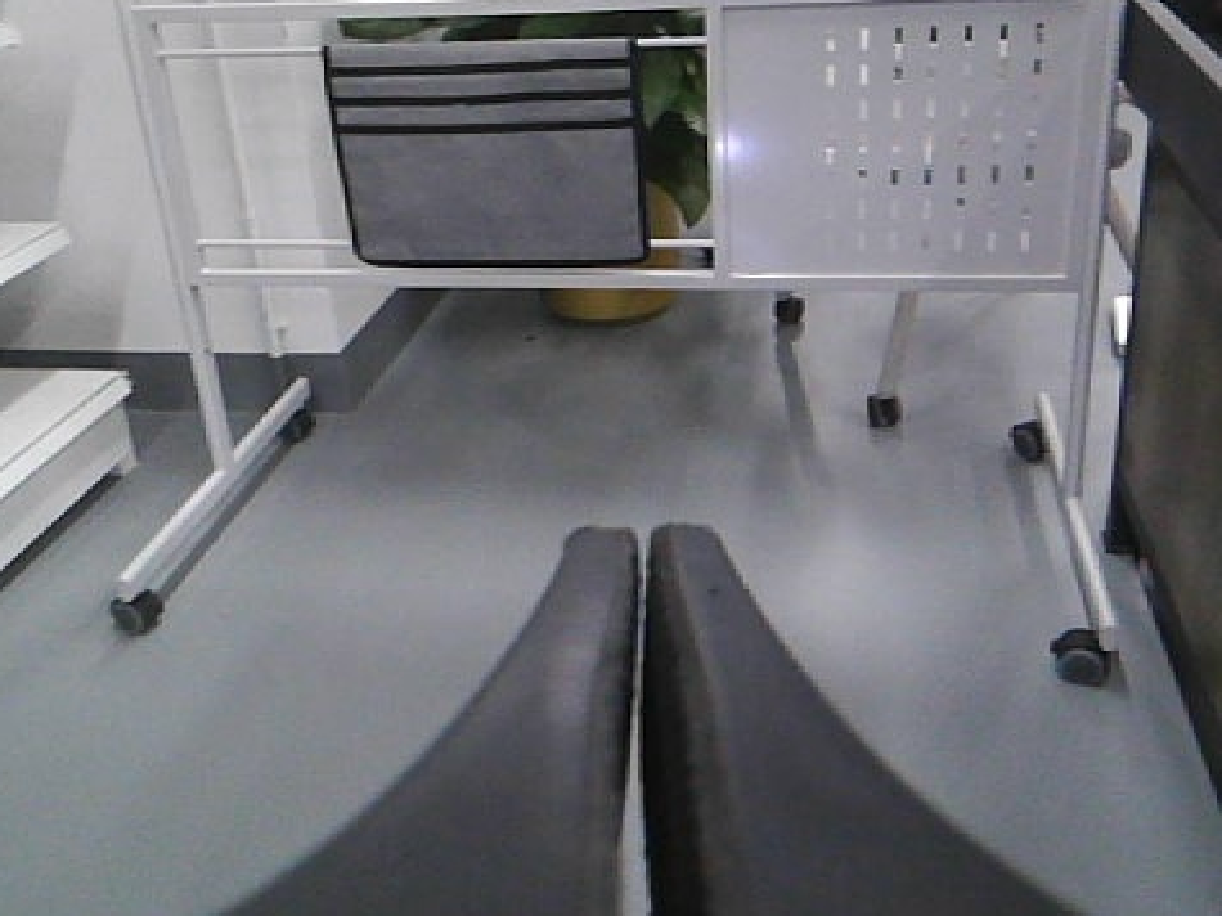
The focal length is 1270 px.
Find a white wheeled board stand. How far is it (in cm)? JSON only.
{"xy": [911, 129], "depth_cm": 151.4}
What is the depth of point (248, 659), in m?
1.618
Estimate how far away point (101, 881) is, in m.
1.309
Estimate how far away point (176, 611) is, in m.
1.726
